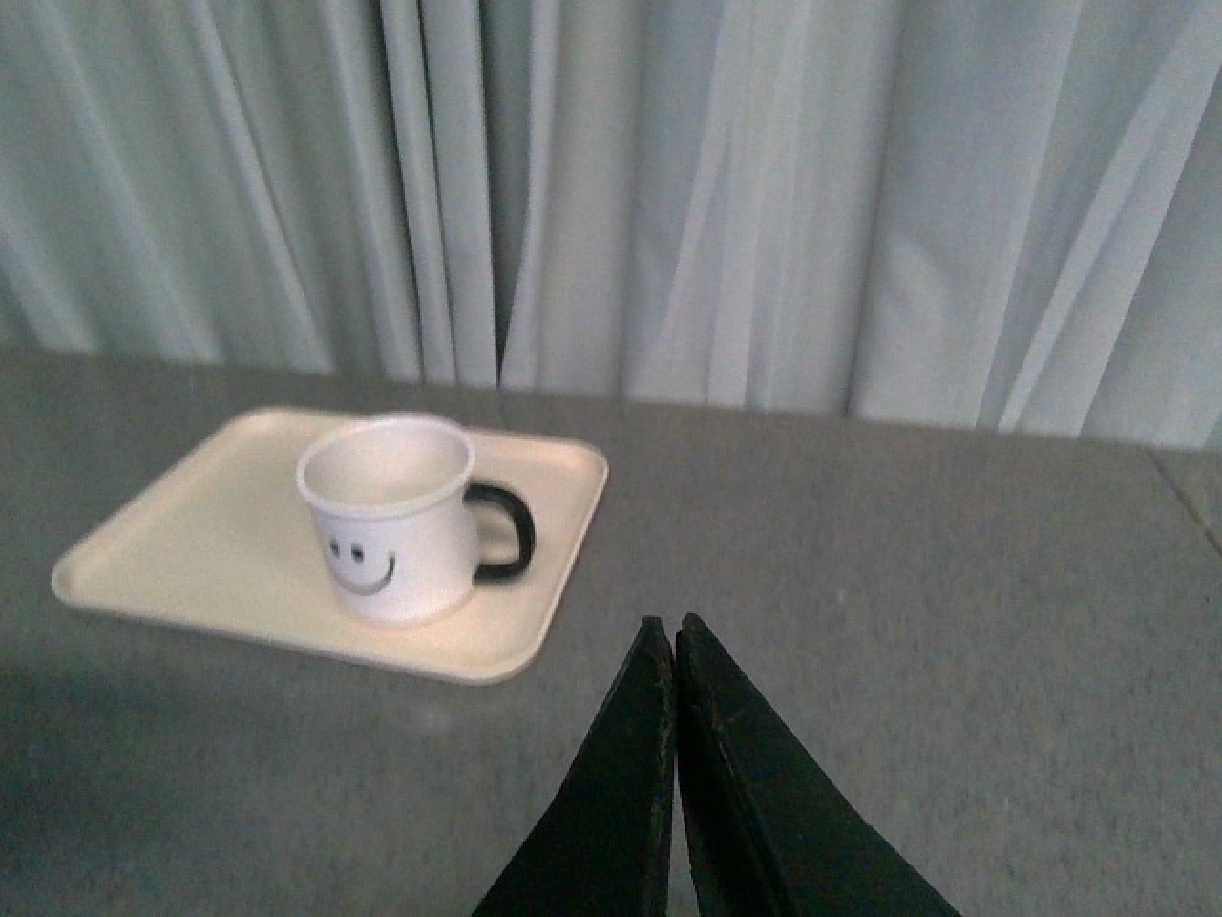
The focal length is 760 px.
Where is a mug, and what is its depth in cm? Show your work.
Pixel: (388, 488)
Edge pixels: (366, 419), (459, 603)
Apparent size = √((459 - 366)² + (603 - 419)²) = 206 px
Actual size ≈ 11.9 cm
Depth = focal length × actual size / apparent size = 760 × 11.9 / 206 = 43.9 cm
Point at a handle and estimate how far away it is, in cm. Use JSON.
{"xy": [506, 501], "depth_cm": 40.2}
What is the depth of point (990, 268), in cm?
50.5
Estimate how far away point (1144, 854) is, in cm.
31.3
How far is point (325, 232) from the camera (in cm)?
64.5
